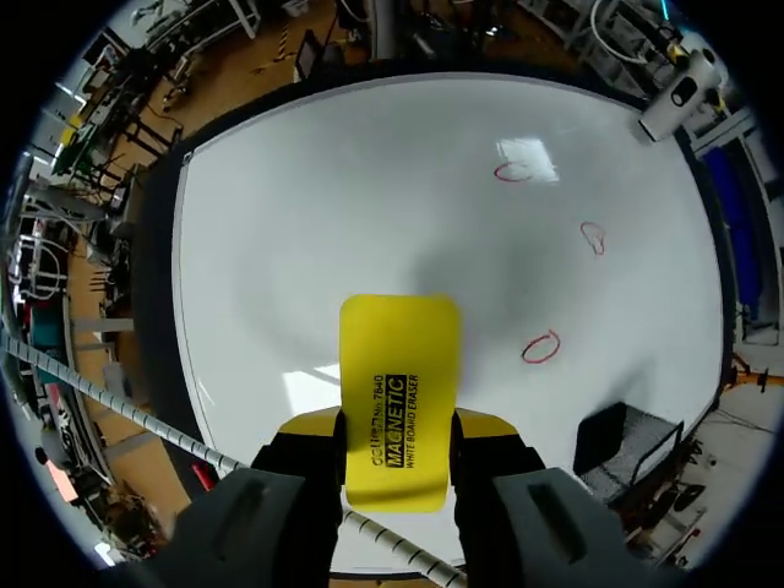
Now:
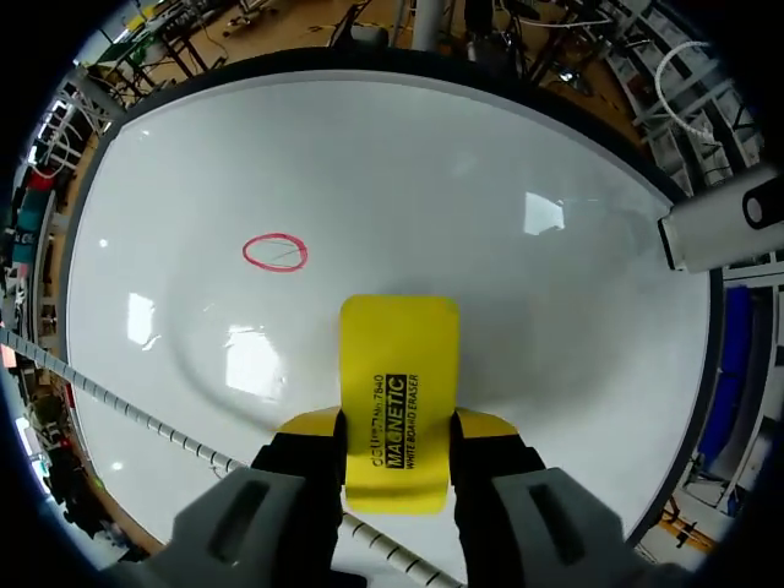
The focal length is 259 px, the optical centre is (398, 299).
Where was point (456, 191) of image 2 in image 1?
[564, 134]
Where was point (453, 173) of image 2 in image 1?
[558, 126]
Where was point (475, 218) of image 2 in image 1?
[577, 145]
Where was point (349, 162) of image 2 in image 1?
[517, 126]
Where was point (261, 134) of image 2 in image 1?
[449, 112]
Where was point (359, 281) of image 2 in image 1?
[558, 179]
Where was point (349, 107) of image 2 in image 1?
[491, 97]
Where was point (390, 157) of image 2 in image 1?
[532, 122]
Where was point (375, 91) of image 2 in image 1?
[494, 87]
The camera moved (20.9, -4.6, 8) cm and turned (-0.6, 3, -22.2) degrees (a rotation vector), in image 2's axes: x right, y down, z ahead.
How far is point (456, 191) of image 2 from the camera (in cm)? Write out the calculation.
Match in image 1: (564, 134)
Lens distortion: too large to triangulate
Depth by eye: about 13.9 cm
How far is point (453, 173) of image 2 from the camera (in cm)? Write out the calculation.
Match in image 1: (558, 126)
Lens distortion: too large to triangulate
Depth by eye: about 13.9 cm
